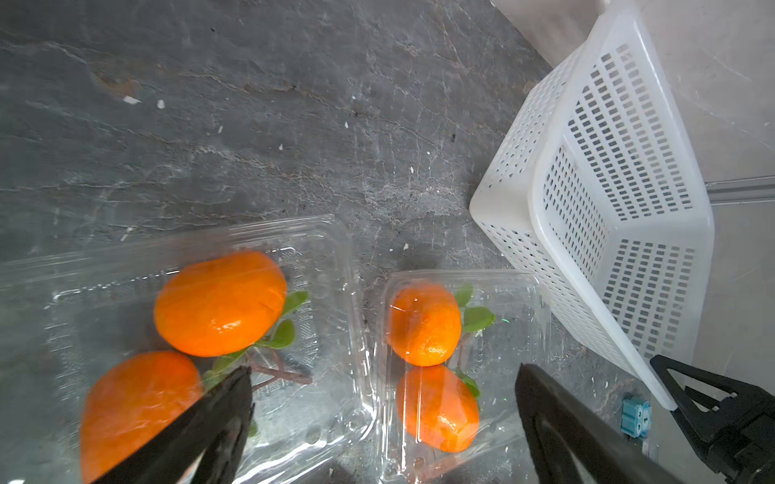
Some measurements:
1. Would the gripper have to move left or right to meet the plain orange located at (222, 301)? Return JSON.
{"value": "left"}
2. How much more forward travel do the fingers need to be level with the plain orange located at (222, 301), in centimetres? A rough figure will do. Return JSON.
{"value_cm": 5}
